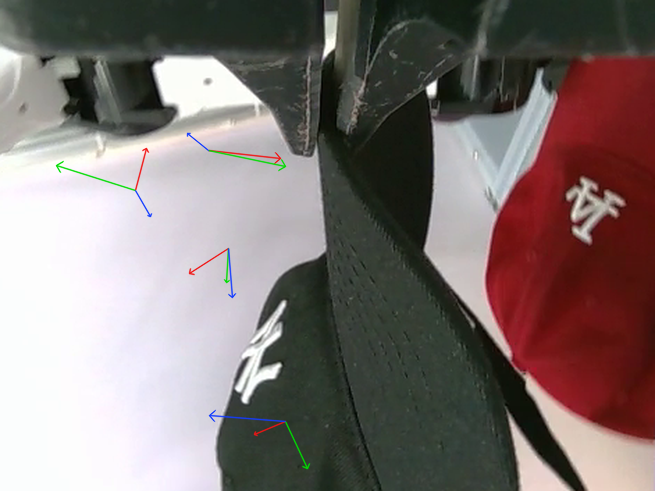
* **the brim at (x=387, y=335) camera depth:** 12 cm
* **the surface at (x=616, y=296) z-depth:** 32 cm
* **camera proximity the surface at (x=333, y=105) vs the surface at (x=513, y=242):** the surface at (x=333, y=105)
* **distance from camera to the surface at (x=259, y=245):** 64 cm
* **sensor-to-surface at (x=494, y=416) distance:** 10 cm
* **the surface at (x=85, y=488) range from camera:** 50 cm
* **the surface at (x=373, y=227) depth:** 11 cm
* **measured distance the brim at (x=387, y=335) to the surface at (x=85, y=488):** 49 cm
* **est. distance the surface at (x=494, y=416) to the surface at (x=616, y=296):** 26 cm
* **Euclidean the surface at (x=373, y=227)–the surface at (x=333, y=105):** 3 cm
